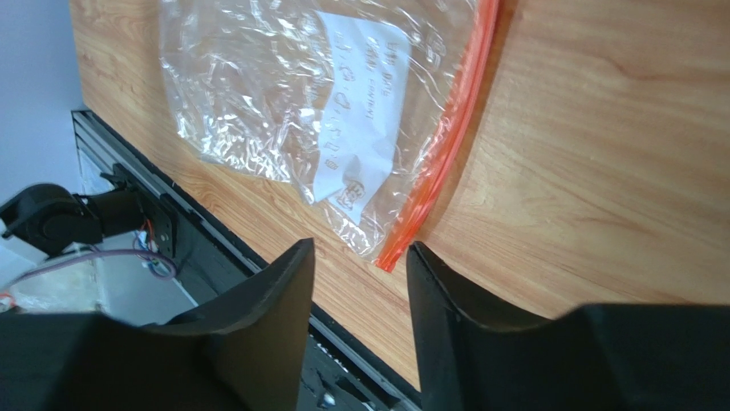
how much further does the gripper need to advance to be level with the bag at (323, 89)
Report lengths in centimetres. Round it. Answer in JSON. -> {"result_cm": 16}
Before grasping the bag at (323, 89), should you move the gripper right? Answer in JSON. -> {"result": false}
